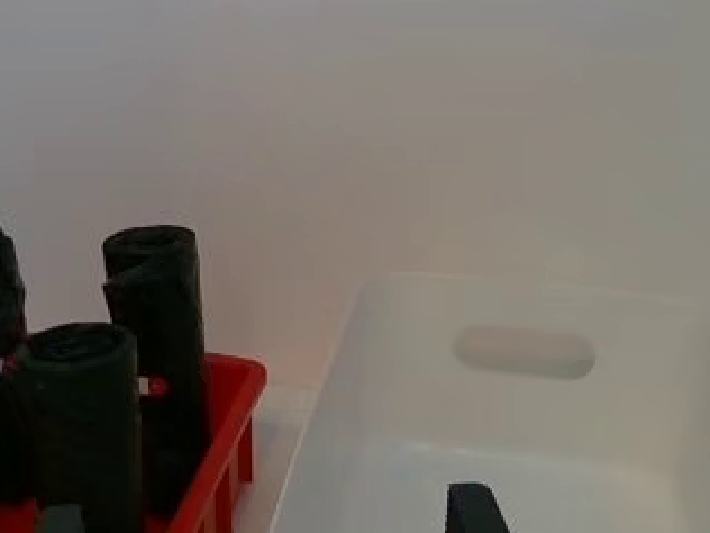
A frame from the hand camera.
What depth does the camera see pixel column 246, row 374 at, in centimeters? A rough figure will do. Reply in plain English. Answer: The estimated depth of pixel column 246, row 374 from the camera is 50 cm.
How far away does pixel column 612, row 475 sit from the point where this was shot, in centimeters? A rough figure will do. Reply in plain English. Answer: The distance between the lens and pixel column 612, row 475 is 54 cm.
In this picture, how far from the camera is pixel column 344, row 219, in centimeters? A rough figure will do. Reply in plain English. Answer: From the lens, pixel column 344, row 219 is about 58 cm away.
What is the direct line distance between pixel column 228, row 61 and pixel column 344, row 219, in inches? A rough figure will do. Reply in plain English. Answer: As the crow flies, pixel column 228, row 61 to pixel column 344, row 219 is 5 in.
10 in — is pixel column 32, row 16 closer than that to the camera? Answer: no
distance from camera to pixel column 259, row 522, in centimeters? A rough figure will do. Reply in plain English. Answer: Relative to the camera, pixel column 259, row 522 sits at a depth of 49 cm.
